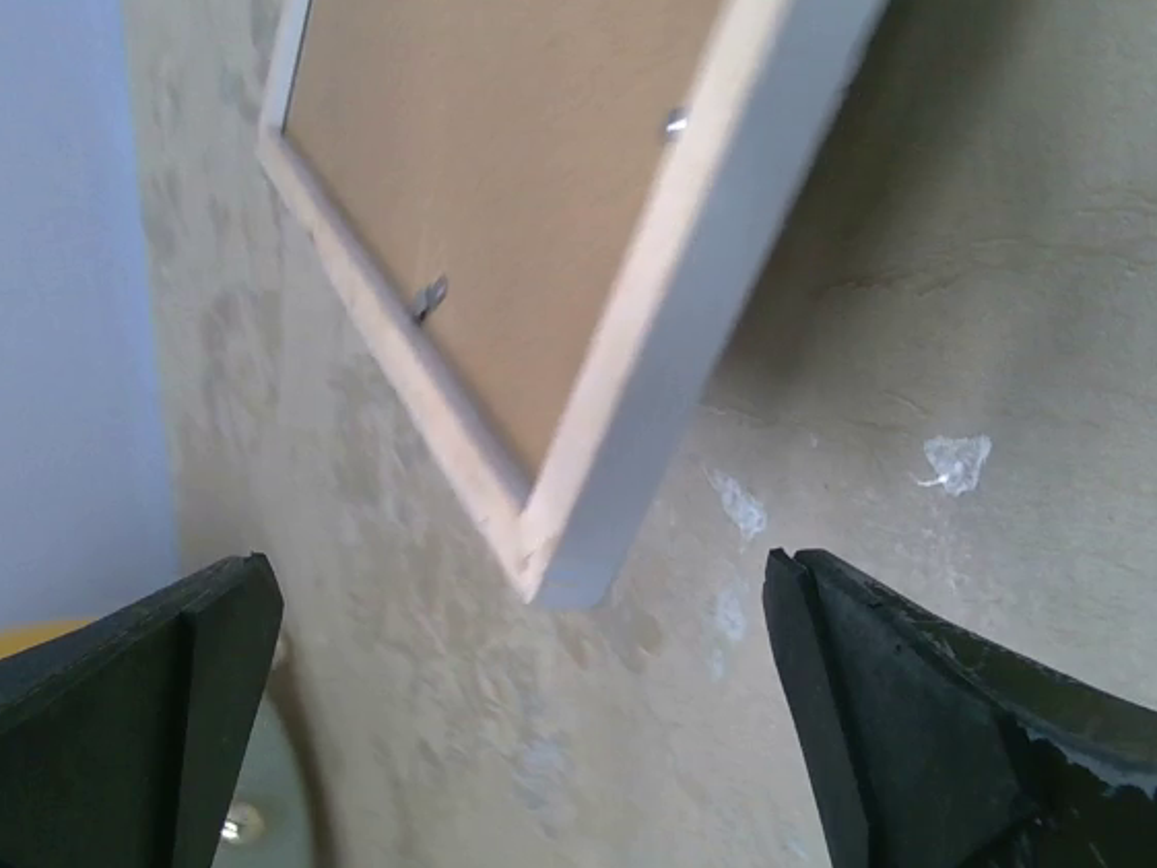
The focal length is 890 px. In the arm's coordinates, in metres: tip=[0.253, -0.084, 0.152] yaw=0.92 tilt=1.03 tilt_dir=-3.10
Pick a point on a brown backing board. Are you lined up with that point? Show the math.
Brown backing board: at (504, 46)
Going straight down, the gripper lands at: (909, 486)
Error right in the image ≈ -0.089 m
Error up in the image ≈ 0.121 m
Image right, in the arm's axes = (cos(yaw), sin(yaw)) = (cos(0.92), sin(0.92)) = (0.606, 0.796)
Image up, in the arm's axes = (-sin(yaw), cos(yaw)) = (-0.796, 0.606)
Move = error right × image right + error up × image up = -0.089 × (0.606, 0.796) + 0.121 × (-0.796, 0.606) = (-0.150, 0.002) m
Goal = tip + move = (0.253, -0.084) + (-0.150, 0.002) = (0.103, -0.082) m
Length of the move = √((-0.150)² + 0.002²) = 0.150 m
Lined up (within 0.02 m)? 0.150 ≥ 0.02, so no
